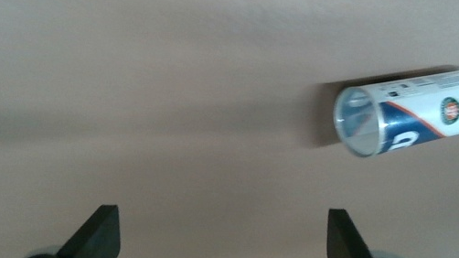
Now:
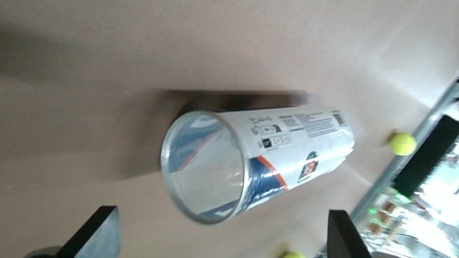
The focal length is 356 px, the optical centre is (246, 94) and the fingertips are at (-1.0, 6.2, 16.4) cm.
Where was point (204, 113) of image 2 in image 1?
[354, 90]
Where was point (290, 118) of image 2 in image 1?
[421, 79]
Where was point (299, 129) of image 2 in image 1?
[429, 84]
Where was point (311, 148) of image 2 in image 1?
[444, 95]
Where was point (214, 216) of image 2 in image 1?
[370, 153]
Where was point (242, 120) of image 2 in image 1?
[375, 85]
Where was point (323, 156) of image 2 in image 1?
out of view
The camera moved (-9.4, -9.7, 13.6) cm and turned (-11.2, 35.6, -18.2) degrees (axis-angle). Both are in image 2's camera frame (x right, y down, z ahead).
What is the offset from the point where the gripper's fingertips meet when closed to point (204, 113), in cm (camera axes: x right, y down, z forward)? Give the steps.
In image 1: (354, 90)
Lens distortion: small
Corrected for the turn = (354, 90) rotated by (11.2, -35.6, 18.2) degrees = (136, 16)
Disparity in y = 16 - 113 = -97 px
Pixels from centre = 16 - 94 = -78 px
Depth = (focal length * move down - pixels from centre * move ahead) / disparity = (356 * (-9.7) - (-78) * 13.6) / (-97) = (-3453.2 - (-1060.8)) / (-97) = -2392.4 / (-97) = 24.7 cm
Right of the camera = (x - centre x) * depth / focal length = (204 - 246) * 24.7 / 356 = -2.9 cm
Down from the camera = (y - centre y) * depth / focal length = (113 - 94) * 24.7 / 356 = 1.3 cm
Offset = (right, down, depth) - fingertips = (-2.9, 1.3, 24.7) - (-1.0, 6.2, 16.4) = (-1.9, -4.9, 8.3) cm
Is that point where the fingertips would close? no
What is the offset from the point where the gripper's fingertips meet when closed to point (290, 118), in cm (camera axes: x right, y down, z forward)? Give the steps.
In image 1: (421, 79)
Lens distortion: small
Corrected for the turn = (421, 79) rotated by (11.2, -35.6, 18.2) degrees = (198, 29)
Disparity in x = 198 - 290 = -92 px
Pixels from centre = 198 - 246 = -48 px
Depth = (focal length * move right - pixels from centre * move ahead) / disparity = (356 * (-9.4) - (-48) * 13.6) / (-92) = (-3346.4 - (-652.8)) / (-92) = -2693.6 / (-92) = 29.3 cm
Right of the camera = (x - centre x) * depth / focal length = (290 - 246) * 29.3 / 356 = 3.6 cm
Down from the camera = (y - centre y) * depth / focal length = (118 - 94) * 29.3 / 356 = 2.0 cm
Offset = (right, down, depth) - fingertips = (3.6, 2.0, 29.3) - (-1.0, 6.2, 16.4) = (4.6, -4.2, 12.9) cm
Is that point where the fingertips would close? no
